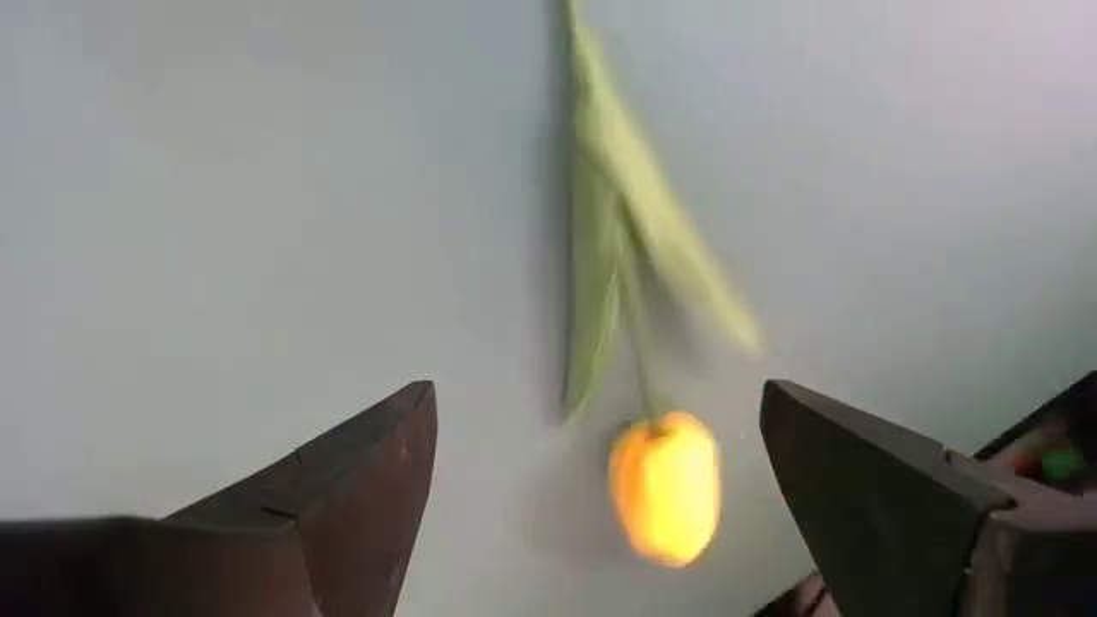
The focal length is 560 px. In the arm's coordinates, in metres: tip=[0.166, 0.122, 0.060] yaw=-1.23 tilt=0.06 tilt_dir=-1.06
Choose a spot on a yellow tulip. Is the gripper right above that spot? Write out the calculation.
Yellow tulip: at (664, 456)
Spot straight below the gripper: (582, 300)
Error right in the image ≈ 0.024 m
Error up in the image ≈ -0.044 m
Image right, in the arm's axes = (cos(yaw), sin(yaw)) = (cos(-1.23), sin(-1.23)) = (0.334, -0.942)
Image up, in the arm's axes = (-sin(yaw), cos(yaw)) = (0.942, 0.334)
Move = error right × image right + error up × image up = 0.024 × (0.334, -0.942) + (-0.044) × (0.942, 0.334) = (-0.033, -0.037) m
Target = tip + move = (0.166, 0.122) + (-0.033, -0.037) = (0.133, 0.085) m
Distance to move = √((-0.033)² + (-0.037)²) = 0.050 m
Lined up (within 0.02 m)? 0.050 ≥ 0.02, so no
